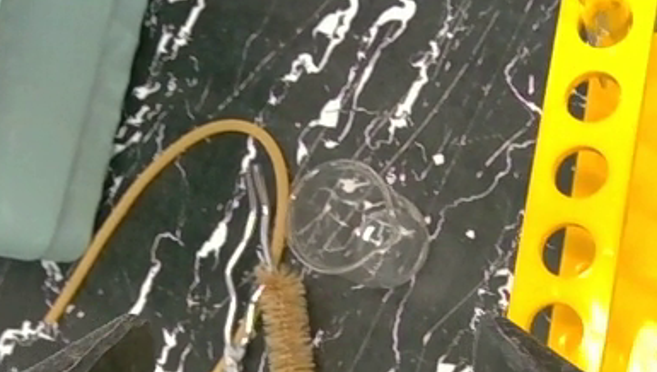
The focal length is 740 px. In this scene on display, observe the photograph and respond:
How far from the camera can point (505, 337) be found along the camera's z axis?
124 mm

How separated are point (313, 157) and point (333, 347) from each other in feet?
0.388

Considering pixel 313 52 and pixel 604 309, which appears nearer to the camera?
pixel 604 309

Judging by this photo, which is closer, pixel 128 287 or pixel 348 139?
pixel 348 139

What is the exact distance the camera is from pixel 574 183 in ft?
0.986

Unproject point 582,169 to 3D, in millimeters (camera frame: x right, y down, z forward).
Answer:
(103, -6, 298)

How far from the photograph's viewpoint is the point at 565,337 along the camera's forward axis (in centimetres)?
28.0

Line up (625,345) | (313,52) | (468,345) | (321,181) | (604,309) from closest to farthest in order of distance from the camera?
1. (604,309)
2. (625,345)
3. (468,345)
4. (321,181)
5. (313,52)

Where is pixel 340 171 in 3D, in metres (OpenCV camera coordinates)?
(0.008, -0.008, 0.448)

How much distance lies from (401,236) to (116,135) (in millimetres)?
241

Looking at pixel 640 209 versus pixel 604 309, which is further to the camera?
pixel 640 209

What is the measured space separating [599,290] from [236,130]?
0.927ft

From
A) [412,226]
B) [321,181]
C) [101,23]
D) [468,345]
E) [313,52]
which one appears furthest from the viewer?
[101,23]

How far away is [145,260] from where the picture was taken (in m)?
0.501

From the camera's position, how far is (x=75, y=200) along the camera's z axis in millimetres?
502

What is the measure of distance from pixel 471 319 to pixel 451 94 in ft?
0.429

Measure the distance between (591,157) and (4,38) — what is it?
32.9 cm

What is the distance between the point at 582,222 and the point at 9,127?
32.9cm

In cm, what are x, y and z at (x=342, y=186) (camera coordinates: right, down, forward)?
(0.9, 0.1, 44.6)

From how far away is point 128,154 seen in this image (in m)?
0.534

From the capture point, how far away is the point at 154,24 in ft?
1.833

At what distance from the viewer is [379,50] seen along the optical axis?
1.512 ft

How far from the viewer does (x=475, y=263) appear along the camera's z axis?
0.394 metres
